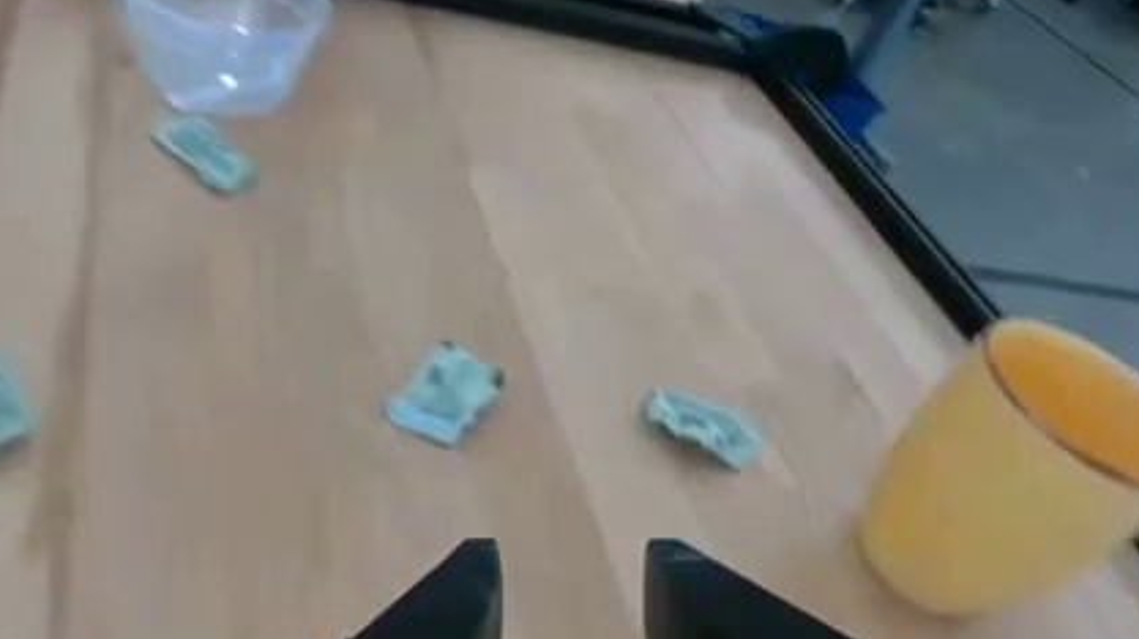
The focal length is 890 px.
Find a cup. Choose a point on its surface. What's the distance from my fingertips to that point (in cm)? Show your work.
Where the fingertips would meet: pixel (568, 573), depth: about 10.9 cm
Cup: pixel (1044, 460), depth: about 29.4 cm
Ahead = object depth - fingertip depth = 29.4 - 10.9 = 18.5 cm
Right of the fingertips: about 17.8 cm
Down from the fingertips: about -0.6 cm
Total distance = sqrt(ahead^2 + right^2 + down^2) = sqrt(18.5^2 + 17.8^2 + (-0.6)^2) = 25.7 cm
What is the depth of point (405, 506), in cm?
32.2
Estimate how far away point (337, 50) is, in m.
0.549
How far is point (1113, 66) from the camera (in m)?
4.771
